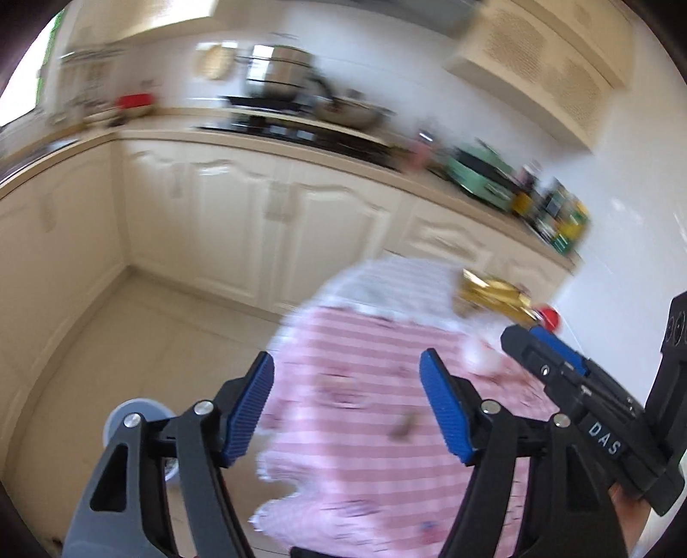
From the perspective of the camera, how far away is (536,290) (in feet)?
3.035

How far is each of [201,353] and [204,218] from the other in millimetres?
543

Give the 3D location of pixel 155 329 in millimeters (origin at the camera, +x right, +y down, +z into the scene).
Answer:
(-844, 188, 942)

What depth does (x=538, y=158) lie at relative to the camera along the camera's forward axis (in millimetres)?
1060

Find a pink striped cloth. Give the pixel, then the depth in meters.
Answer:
[365,369], 0.289 meters

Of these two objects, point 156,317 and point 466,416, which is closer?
point 466,416

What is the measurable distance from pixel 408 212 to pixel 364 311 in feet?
1.807

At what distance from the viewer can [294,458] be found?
212 millimetres

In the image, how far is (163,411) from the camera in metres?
0.508

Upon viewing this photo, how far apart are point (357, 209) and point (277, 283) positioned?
1.462 ft

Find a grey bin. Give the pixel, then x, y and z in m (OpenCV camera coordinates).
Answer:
(149, 409), at (-0.538, 0.334, 0.516)

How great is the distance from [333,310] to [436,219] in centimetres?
60.9

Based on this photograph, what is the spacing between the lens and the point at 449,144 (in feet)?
3.650

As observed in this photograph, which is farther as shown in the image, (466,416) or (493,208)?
(493,208)

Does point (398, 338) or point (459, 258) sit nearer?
point (398, 338)

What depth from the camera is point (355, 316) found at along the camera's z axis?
35.3 cm

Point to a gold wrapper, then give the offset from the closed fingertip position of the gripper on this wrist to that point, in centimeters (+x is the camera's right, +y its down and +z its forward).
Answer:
(494,296), offset (23.3, -2.0, 23.9)

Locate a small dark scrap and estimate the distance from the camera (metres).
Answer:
[404,429], 0.239 metres

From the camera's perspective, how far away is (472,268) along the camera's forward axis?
2.963 ft

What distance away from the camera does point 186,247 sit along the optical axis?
967 millimetres

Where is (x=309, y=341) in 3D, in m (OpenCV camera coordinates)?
(-0.042, 0.062, 0.299)
